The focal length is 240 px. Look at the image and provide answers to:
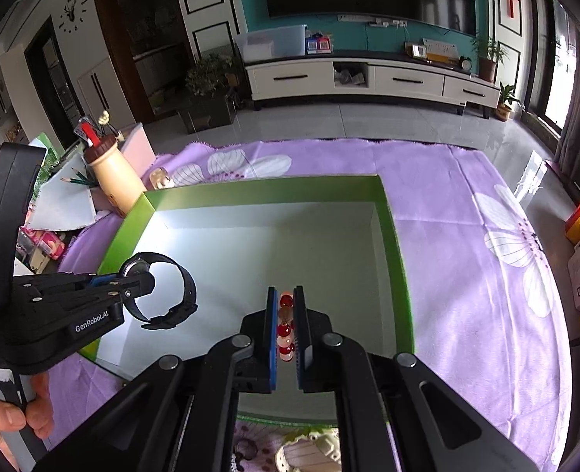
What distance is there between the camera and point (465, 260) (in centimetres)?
21.9

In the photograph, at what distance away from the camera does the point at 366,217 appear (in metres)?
0.254

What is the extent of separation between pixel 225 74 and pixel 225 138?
583 millimetres

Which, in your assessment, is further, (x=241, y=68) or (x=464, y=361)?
(x=241, y=68)

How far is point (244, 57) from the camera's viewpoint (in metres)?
1.285

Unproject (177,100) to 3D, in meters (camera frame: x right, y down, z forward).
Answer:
(-1.330, -1.615, 2.280)

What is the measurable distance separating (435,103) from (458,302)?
1876 mm

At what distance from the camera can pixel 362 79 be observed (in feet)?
4.567

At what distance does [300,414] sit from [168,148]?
1794 millimetres

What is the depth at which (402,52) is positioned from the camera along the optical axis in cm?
131.6

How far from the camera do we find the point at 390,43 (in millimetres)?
1281

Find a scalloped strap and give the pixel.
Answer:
[310,458]

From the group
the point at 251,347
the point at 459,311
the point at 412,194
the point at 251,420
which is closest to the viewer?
the point at 251,347

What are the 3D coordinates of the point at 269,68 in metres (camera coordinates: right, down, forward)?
(-0.136, -1.138, 1.334)

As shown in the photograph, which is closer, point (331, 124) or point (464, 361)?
point (464, 361)

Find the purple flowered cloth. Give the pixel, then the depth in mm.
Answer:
(465, 213), 258 mm

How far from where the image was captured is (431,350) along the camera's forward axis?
0.170 m

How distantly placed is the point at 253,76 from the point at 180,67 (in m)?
2.228

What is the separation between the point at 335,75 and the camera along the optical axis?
138.2 centimetres
